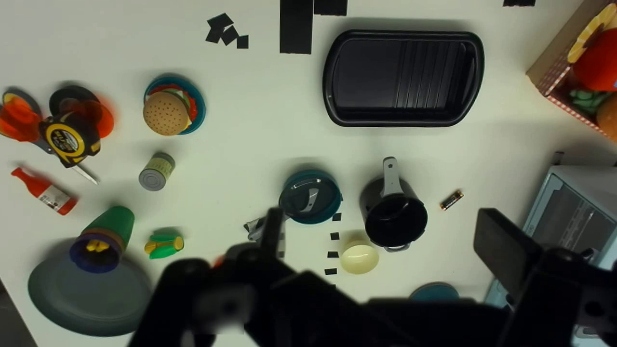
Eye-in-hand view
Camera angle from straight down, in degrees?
30°
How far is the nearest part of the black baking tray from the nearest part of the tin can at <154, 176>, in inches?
11.2 inches
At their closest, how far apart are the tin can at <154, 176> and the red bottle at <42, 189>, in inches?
6.9 inches
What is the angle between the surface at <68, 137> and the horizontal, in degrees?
8°
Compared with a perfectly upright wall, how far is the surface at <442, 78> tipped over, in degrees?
89°
